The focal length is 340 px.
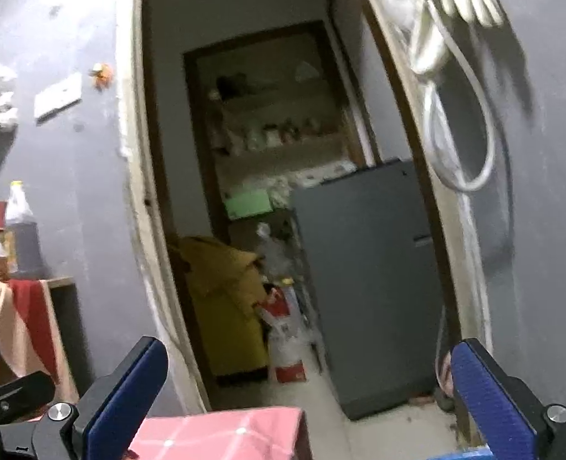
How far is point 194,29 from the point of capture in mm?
1904

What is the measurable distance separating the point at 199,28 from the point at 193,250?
4.712 feet

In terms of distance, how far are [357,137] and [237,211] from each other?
0.815 metres

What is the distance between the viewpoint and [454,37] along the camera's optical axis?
65.0cm

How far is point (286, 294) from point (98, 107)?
3.936ft

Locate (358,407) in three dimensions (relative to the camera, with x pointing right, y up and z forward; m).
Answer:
(0.260, -0.628, 1.072)

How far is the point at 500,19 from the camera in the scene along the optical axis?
0.437 m

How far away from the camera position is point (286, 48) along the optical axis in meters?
2.057

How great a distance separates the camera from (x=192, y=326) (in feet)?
2.727

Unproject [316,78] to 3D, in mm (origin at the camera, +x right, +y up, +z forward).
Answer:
(200, 965, 2012)

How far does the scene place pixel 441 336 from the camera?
1044 millimetres

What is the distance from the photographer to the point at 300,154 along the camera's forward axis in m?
2.038

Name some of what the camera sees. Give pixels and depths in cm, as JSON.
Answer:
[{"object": "looped hose", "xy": [469, 170], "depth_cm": 69.4}, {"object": "grey fridge", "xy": [363, 281], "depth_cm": 107.6}, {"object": "doorway", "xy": [252, 148], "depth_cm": 204.3}]

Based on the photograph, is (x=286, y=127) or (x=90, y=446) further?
(x=286, y=127)

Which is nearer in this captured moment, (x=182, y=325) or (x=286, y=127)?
(x=182, y=325)

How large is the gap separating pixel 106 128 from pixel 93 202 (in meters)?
0.188

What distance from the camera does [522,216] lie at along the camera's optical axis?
608mm

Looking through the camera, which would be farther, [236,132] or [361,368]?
[236,132]
